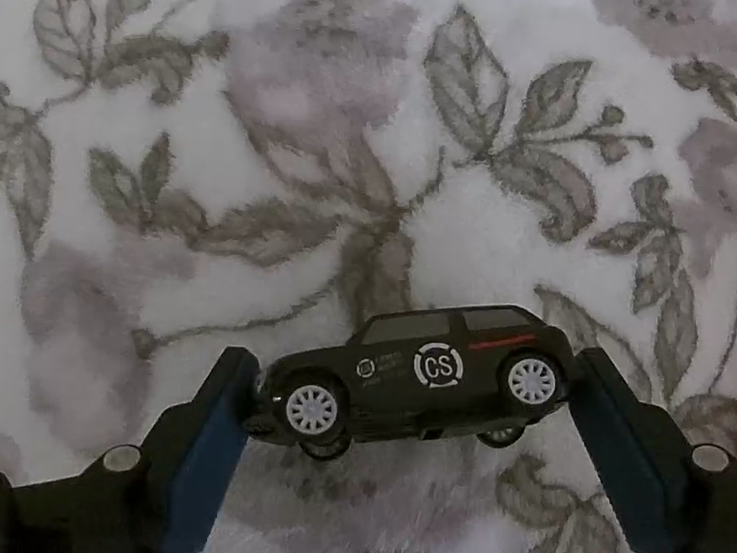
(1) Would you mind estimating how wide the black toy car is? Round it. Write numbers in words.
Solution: three centimetres
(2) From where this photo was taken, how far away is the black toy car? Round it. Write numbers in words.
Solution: ten centimetres
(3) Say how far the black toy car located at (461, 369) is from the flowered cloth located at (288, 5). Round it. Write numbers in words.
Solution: thirteen centimetres
